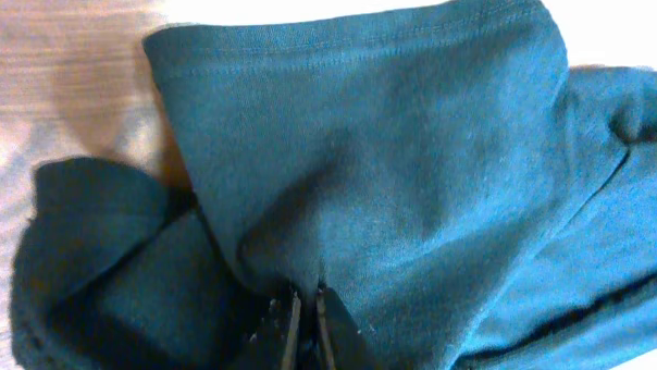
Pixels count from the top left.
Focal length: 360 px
<question>Give the horizontal offset in the image from the fingertips to the cloth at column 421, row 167. Measure in centimetres. Digits only. Positive means right.</question>
<answer>5.0</answer>
<question>Quick one: depth of the cloth in centimetres? Digits only.</question>
<answer>15.6</answer>
<question>In the gripper's frame of reference, is the cloth up or down from the jaws' axis, and how much in centimetres? Digits only. Count up as positive.</question>
<answer>0.7</answer>
